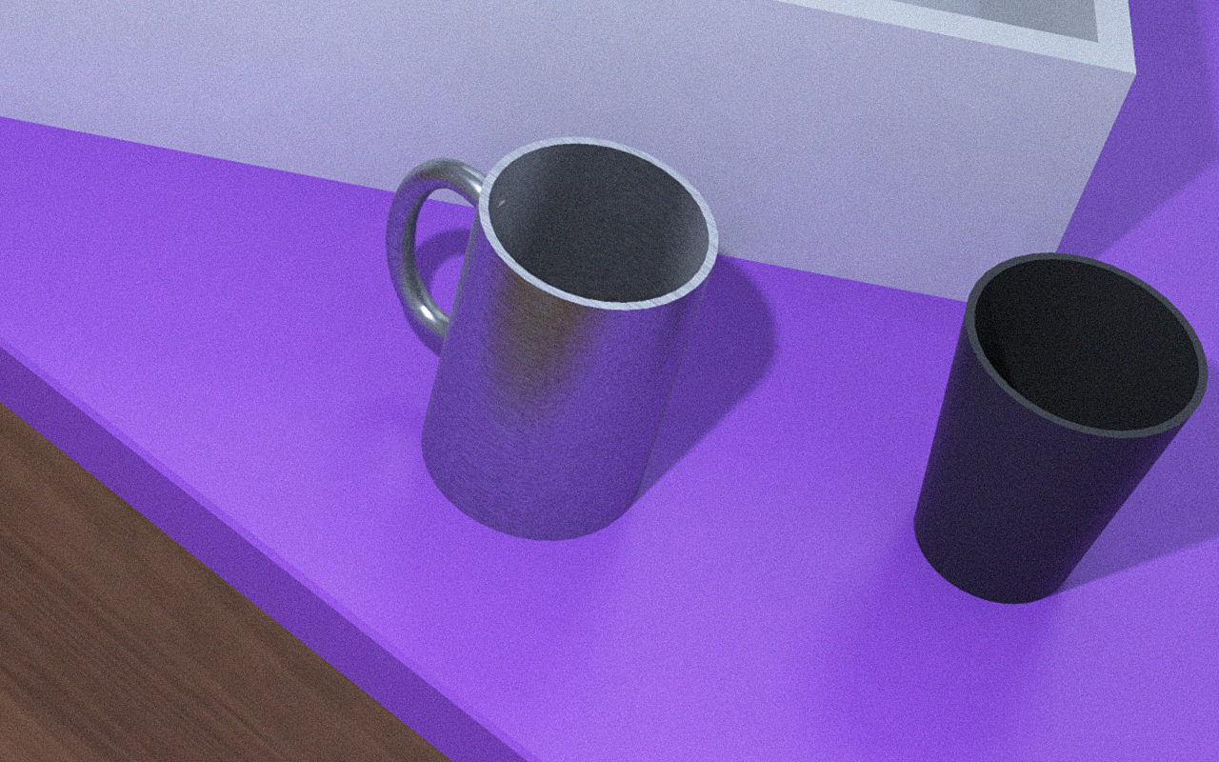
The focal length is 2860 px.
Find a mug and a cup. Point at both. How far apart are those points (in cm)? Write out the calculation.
Mug: at (541, 354), depth ≈ 88.0 cm
Cup: at (1029, 462), depth ≈ 90.5 cm
Gap across the image ≈ 15.8 cm
Depth gap = 90.5 - 88.0 = 2.5 cm
Distance = √(gap across the image² + depth gap²) = √(15.8² + 2.5²) = 16.0 cm
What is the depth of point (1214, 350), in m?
1.075
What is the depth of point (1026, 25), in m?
1.099
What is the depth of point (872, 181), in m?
1.024
